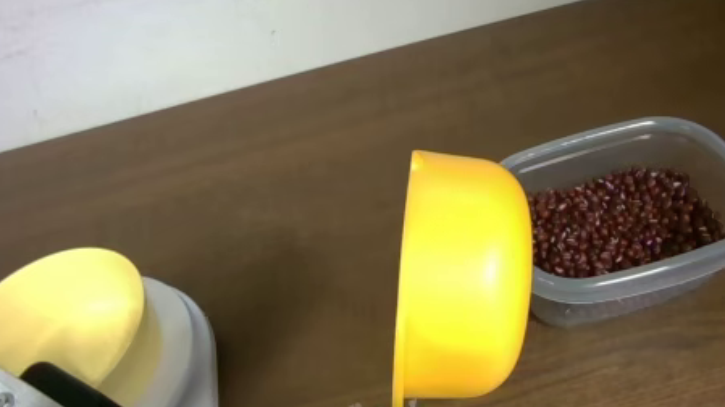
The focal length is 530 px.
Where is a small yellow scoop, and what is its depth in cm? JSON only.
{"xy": [467, 254], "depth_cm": 9.3}
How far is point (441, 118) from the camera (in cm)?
50.4
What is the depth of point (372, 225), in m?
0.432
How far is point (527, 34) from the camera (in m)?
0.577
